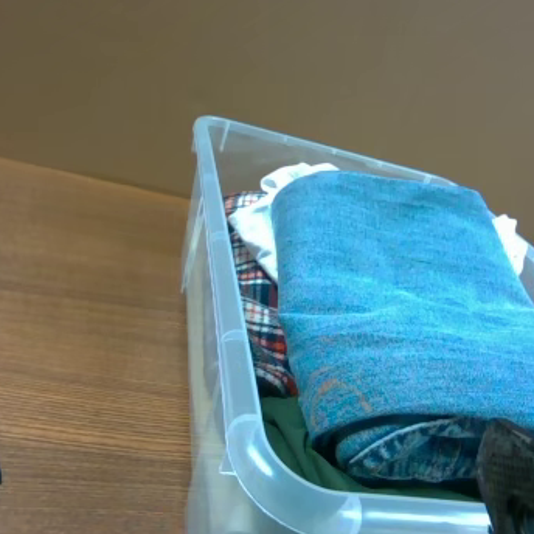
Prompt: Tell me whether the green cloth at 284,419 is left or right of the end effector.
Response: right

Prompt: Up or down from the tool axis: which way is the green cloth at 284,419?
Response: down

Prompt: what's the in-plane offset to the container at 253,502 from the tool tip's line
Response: right 0.5 centimetres, then down 4.9 centimetres

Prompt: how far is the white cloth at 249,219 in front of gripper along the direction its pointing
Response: ~27.1 centimetres

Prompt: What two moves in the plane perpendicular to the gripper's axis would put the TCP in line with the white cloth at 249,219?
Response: right 0.7 centimetres, then down 5.9 centimetres

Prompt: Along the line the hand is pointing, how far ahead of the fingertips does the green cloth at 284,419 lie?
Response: ~11.7 centimetres

